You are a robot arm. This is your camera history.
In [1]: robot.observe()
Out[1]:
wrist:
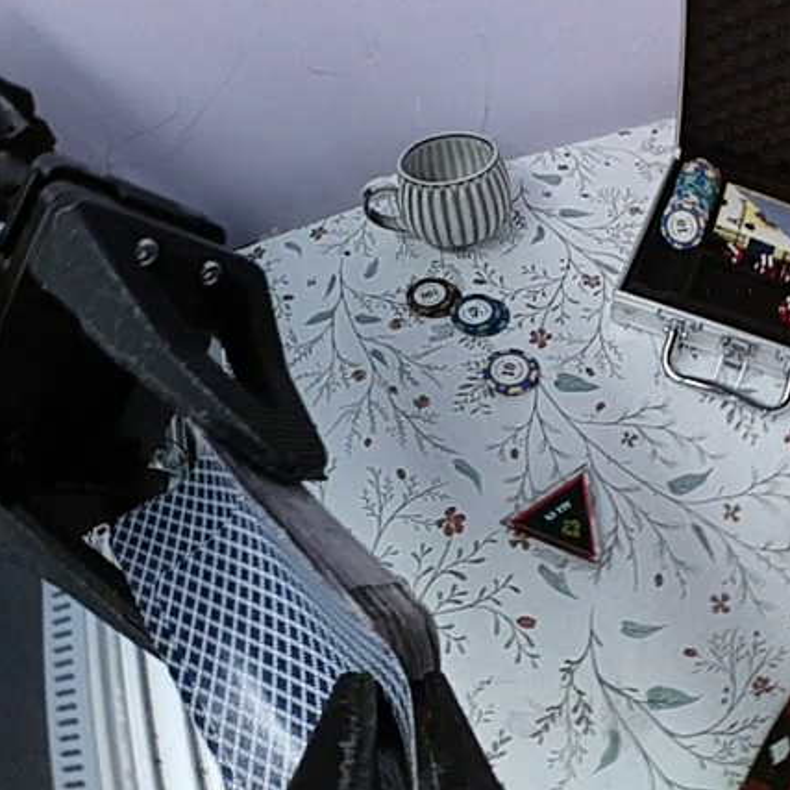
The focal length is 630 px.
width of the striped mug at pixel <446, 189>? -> 12.7 cm
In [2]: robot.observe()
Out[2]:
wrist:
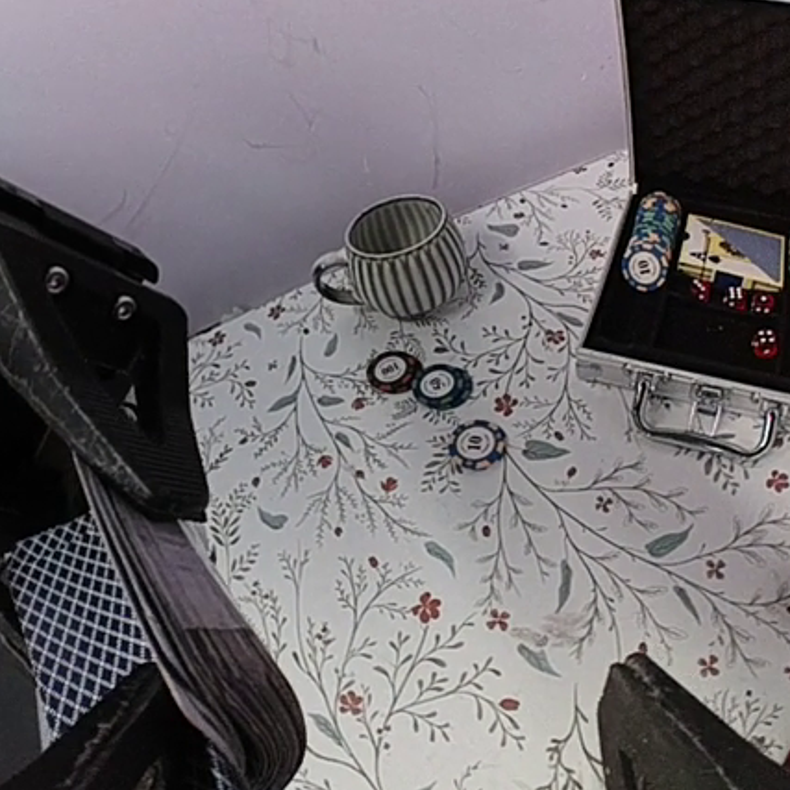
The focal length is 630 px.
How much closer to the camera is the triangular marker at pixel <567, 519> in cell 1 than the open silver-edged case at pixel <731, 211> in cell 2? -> 11.1 cm
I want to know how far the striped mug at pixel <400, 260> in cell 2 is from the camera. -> 48.8 cm
